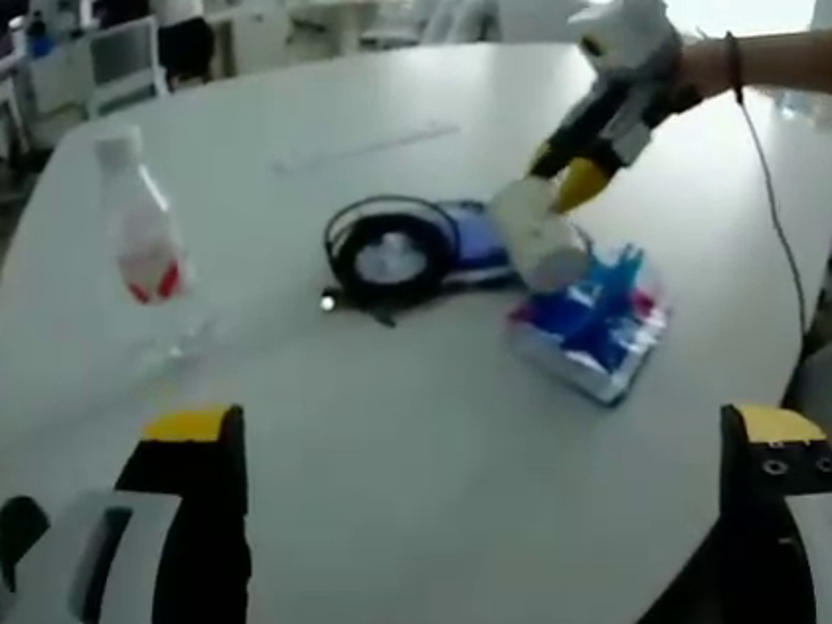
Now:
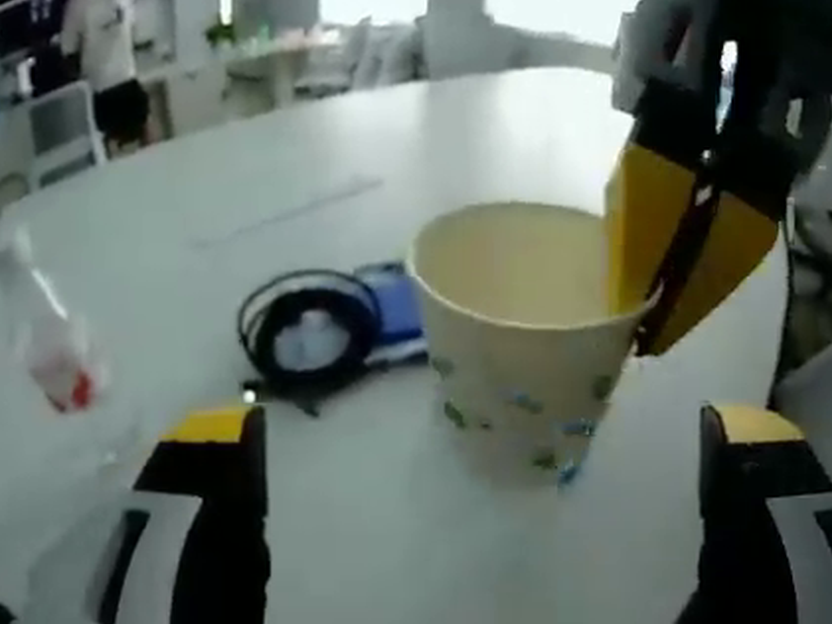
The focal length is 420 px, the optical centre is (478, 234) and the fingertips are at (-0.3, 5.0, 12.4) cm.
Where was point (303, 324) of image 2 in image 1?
[384, 245]
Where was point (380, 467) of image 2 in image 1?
[450, 377]
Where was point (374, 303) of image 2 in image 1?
[454, 231]
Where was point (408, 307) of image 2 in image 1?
[484, 239]
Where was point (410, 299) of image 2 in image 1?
[486, 232]
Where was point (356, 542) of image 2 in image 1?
[422, 443]
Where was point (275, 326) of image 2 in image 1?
[358, 244]
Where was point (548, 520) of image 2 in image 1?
[589, 450]
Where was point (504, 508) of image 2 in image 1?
[554, 434]
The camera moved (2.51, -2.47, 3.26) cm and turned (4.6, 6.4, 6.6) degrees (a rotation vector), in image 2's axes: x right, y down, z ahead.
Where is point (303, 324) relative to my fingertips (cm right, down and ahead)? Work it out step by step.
Match in image 1: (384, 245)
Lens distortion: too large to triangulate
Estimated depth ≈ 32.5 cm
Right of the camera ≈ -14.7 cm
Down from the camera ≈ 7.6 cm
From the fingertips = (right, down, depth) - fingertips = (-14.7, 7.6, 32.5) - (-0.3, 5.0, 12.4) = (-14.4, 2.6, 20.1) cm
Between the fingers? no
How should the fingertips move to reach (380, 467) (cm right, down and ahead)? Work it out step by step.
Match in image 1: (450, 377)
Lens distortion: too large to triangulate
Estimated depth ≈ 23.3 cm
Right of the camera ≈ -6.3 cm
Down from the camera ≈ 14.9 cm
From the fingertips = (right, down, depth) - fingertips = (-6.3, 14.9, 23.3) - (-0.3, 5.0, 12.4) = (-6.0, 9.9, 10.9) cm
Between the fingers? no
